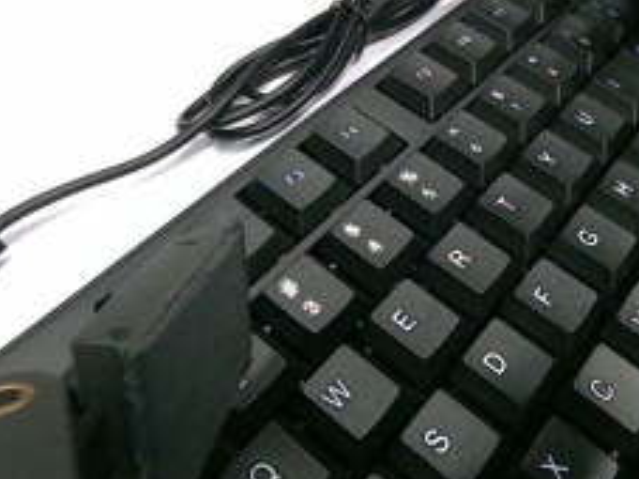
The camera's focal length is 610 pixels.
the surface at (598, 238) range from camera	12.9 centimeters
3D distance between the surface at (192, 74) and the surface at (403, 390)	12.4 centimeters
the surface at (403, 390) vs the surface at (513, 170) nearer camera	the surface at (403, 390)
the surface at (513, 170) to the surface at (237, 184) dist	6.6 centimeters
depth of the surface at (237, 184)	14.3 centimeters
distance from camera to the surface at (432, 280)	12.8 centimeters
